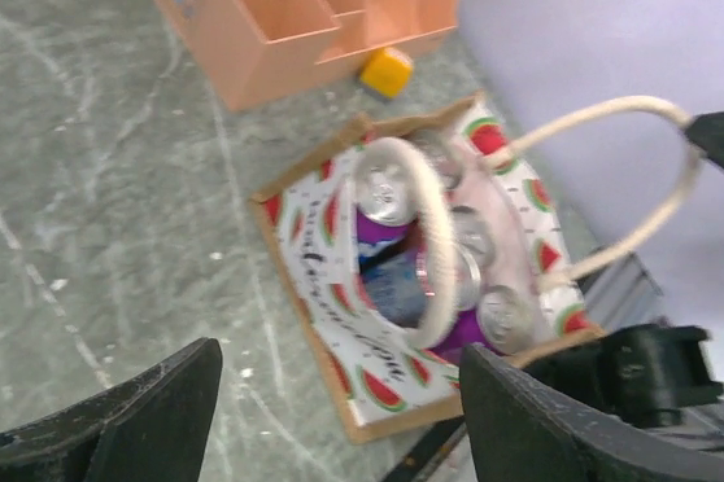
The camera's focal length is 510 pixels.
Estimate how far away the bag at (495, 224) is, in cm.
37.2
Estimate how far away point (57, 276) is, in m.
0.34
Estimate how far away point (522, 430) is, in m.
0.10
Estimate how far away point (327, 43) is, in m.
0.44
